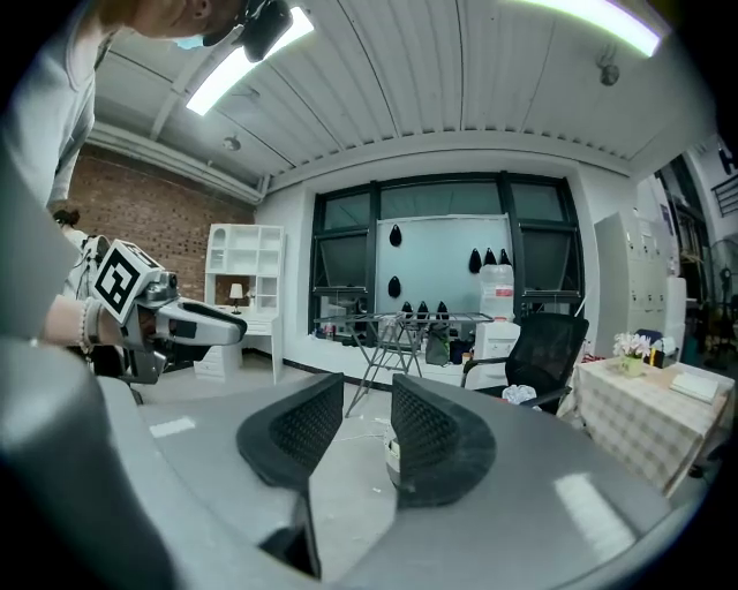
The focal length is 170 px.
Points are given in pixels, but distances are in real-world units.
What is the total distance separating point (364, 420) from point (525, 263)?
89.18 inches

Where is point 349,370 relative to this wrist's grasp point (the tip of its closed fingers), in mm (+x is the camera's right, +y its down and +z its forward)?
(-162, 889, 1753)

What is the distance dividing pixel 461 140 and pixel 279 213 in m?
2.615

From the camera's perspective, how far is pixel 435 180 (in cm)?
193.1

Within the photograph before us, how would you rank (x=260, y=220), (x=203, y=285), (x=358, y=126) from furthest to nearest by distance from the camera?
(x=260, y=220) → (x=203, y=285) → (x=358, y=126)

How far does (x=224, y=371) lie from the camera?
1.499 meters

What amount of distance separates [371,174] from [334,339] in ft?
7.340

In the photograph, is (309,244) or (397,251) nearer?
(397,251)

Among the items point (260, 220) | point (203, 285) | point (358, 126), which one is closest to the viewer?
point (358, 126)

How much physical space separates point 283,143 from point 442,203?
2.140 meters

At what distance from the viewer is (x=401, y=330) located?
6.826 ft

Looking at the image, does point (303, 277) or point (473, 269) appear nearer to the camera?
point (473, 269)

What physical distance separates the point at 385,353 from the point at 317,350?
86.3 cm

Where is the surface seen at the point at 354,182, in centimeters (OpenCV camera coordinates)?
(-14.4, -145.9, 222.8)

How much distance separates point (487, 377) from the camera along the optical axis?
1.124 m

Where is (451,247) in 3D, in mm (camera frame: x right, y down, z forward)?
(990, -459, 1859)

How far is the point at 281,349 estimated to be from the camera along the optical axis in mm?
2187

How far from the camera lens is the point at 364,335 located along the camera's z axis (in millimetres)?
2262

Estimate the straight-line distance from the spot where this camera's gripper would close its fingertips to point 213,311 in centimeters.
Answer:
19.6

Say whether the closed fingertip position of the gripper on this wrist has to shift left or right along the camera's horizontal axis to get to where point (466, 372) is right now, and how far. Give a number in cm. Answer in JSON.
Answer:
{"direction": "right", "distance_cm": 66.0}

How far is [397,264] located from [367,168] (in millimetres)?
1254

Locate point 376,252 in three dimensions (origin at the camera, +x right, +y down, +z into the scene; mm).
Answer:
(143, -426, 2143)

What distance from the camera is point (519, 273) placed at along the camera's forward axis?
1.487m

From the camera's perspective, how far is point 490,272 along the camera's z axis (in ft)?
4.076

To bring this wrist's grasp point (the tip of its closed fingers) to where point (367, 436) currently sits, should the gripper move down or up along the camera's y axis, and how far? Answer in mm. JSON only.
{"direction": "down", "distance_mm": 1040}

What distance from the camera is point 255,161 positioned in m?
1.938

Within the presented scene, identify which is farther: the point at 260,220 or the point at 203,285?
the point at 260,220
